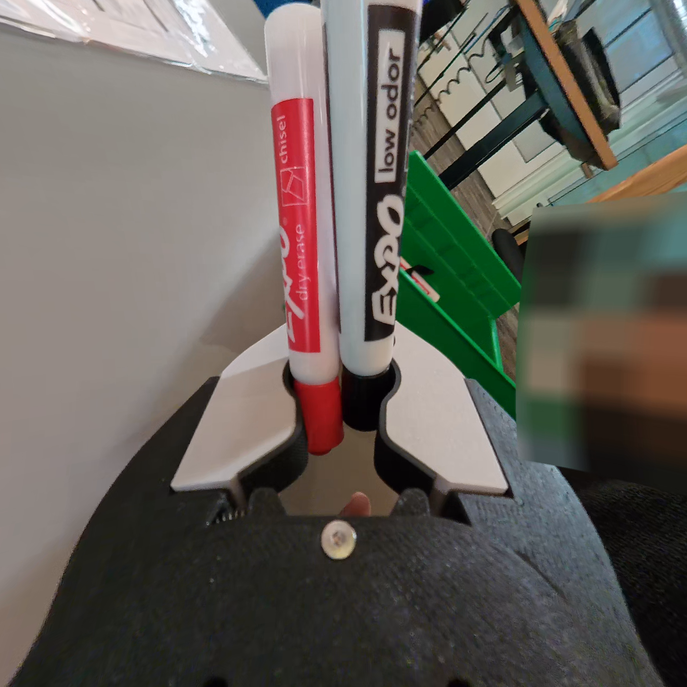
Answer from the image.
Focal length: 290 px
Prompt: What is the distance between the camera and the point at (259, 288)?
a: 22.9 centimetres
b: 10.7 centimetres
Response: a

Prompt: Which lies at a shorter distance from the camera: the point at (527, 92) or the point at (419, 96)?
a: the point at (527, 92)
b: the point at (419, 96)
Response: a

Prompt: From where this photo was taken, how far away is the point at (215, 235)?
a: 41.9 centimetres
b: 22.1 centimetres
Response: b

Prompt: Is the point at (184, 313) in front of the point at (412, 148), as seen from the camera?
a: No
b: Yes
Response: b

Prompt: If I'm looking through this camera, how far away is the point at (281, 284)?
a: 24.5 centimetres
b: 49.2 centimetres
c: 12.2 centimetres
Response: a

Prompt: How distant is the point at (184, 313) from the point at (419, 96)?
a: 520.1 centimetres
b: 773.9 centimetres
Response: a

